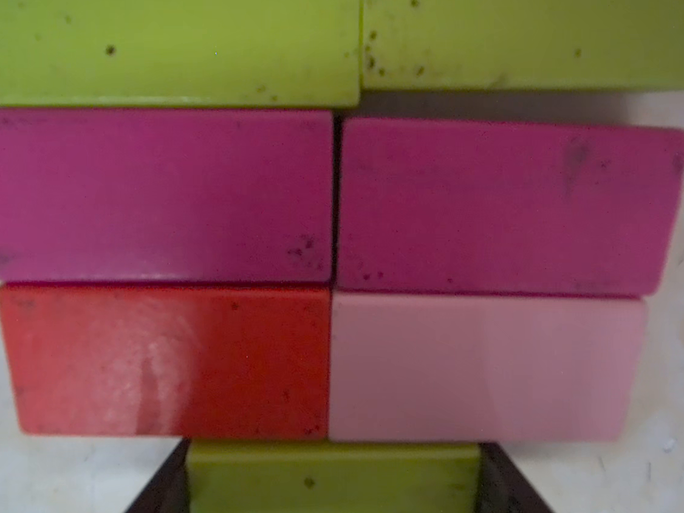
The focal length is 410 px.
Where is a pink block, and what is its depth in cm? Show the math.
Pixel: (480, 365)
Endpoints: (330, 366), (635, 372)
Apparent size = √((635 − 330)² + (372 − 366)²) = 305 px
Real size ≈ 6.0 cm
Distance from the camera = focal length × real size ÷ apparent size = 410 × 6.0 ÷ 305 = 8.1 cm
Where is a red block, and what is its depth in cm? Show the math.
Pixel: (165, 360)
Endpoints: (8, 359), (328, 363)
Apparent size = √((328 − 8)² + (363 − 359)²) = 320 px
Real size ≈ 6.0 cm
Distance from the camera = focal length × real size ÷ apparent size = 410 × 6.0 ÷ 320 = 7.7 cm
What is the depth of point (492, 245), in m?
0.073
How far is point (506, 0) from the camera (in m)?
0.063
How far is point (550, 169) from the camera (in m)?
0.070
